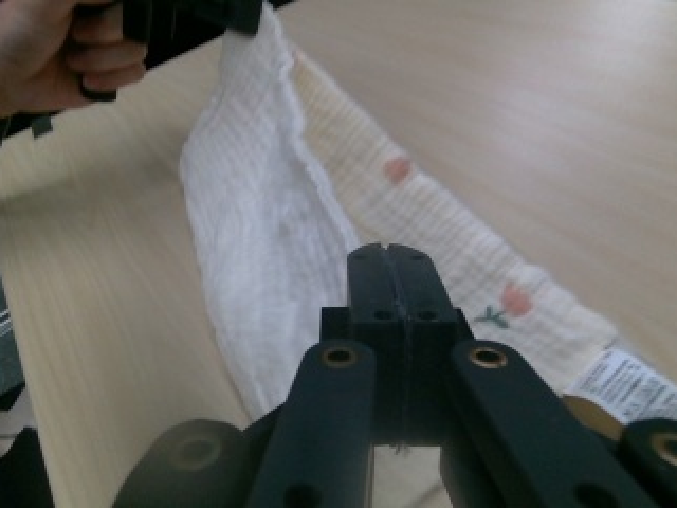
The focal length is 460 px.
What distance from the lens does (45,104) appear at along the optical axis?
1.079 ft

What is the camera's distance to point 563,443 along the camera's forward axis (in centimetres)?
5.2

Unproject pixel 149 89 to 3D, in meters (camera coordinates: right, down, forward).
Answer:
(-0.210, -0.182, 0.511)

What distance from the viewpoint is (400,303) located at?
86mm

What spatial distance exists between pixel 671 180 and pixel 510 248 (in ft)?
0.359

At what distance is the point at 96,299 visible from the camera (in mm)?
300

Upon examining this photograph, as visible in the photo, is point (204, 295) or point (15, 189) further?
point (15, 189)

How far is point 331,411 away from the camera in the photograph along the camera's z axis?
0.194 feet

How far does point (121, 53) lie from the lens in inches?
12.32

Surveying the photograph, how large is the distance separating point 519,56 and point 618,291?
0.259 m

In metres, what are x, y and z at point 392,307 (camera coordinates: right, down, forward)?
(0.010, 0.010, 0.085)

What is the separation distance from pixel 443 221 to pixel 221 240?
0.138 meters

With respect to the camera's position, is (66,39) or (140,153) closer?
(66,39)

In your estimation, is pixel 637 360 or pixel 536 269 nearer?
pixel 637 360

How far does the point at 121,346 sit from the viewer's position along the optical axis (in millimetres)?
269

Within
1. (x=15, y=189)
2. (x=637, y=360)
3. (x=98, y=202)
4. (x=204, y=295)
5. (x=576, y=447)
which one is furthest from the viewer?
(x=15, y=189)

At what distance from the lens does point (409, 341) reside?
7.9 centimetres

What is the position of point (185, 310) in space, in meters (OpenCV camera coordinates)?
(-0.092, 0.034, 0.277)

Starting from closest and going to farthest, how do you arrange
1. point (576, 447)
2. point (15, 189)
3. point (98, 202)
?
point (576, 447) < point (98, 202) < point (15, 189)

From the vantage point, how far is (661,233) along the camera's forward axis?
0.244 m

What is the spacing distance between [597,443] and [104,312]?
29.7 cm

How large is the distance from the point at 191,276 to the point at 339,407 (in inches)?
9.97

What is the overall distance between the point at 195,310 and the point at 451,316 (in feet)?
0.729
